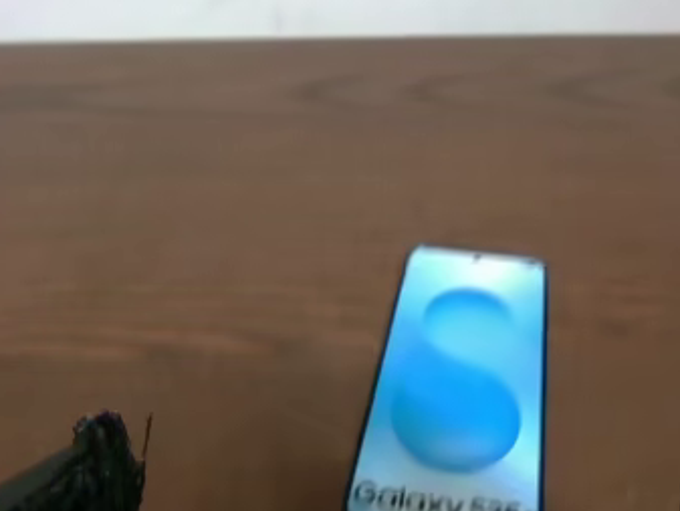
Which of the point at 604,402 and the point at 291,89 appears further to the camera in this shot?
the point at 291,89

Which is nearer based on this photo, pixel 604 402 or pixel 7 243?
pixel 604 402

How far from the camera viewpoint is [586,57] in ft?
1.740

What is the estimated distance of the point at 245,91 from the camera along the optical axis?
50.3 cm

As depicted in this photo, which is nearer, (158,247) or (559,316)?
(559,316)

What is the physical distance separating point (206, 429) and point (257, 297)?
78 mm

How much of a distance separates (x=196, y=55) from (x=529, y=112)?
0.276 meters

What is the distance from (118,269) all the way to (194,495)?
0.145 metres

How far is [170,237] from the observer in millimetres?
382

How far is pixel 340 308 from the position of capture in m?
0.335

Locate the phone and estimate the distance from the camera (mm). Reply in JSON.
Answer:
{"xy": [450, 392], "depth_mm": 281}

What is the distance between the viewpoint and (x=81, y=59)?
21.74 inches

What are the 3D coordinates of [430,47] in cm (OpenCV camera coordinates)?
(7.8, -17.7, 55.0)

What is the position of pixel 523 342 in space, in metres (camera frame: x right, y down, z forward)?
(0.086, 0.041, 0.300)

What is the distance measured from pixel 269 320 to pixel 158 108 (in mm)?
231

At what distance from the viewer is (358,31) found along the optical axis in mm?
569

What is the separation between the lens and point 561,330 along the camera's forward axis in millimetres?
314

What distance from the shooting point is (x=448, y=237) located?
0.370 metres
